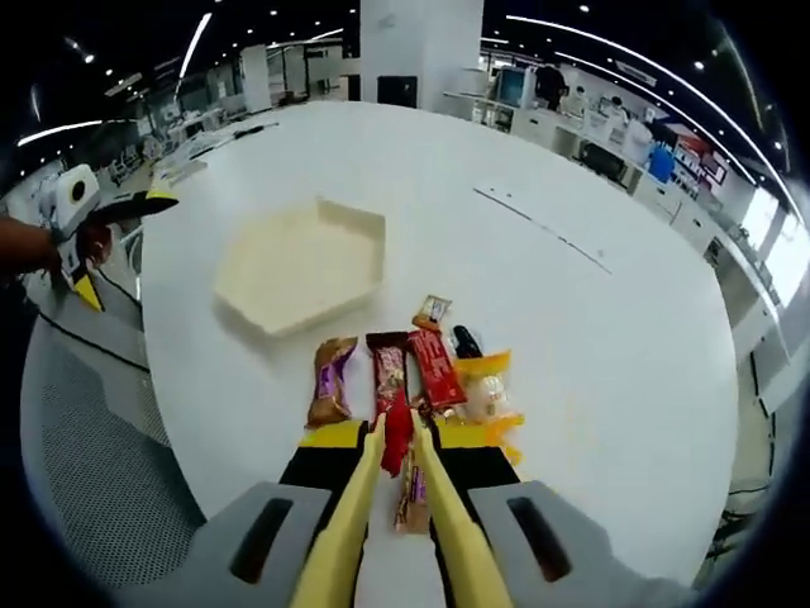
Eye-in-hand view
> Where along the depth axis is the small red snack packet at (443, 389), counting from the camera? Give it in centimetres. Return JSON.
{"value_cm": 20}
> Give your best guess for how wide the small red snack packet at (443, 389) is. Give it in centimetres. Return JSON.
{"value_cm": 3}
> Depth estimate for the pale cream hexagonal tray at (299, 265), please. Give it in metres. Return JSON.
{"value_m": 0.30}
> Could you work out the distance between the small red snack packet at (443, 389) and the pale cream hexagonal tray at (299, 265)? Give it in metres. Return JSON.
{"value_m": 0.22}
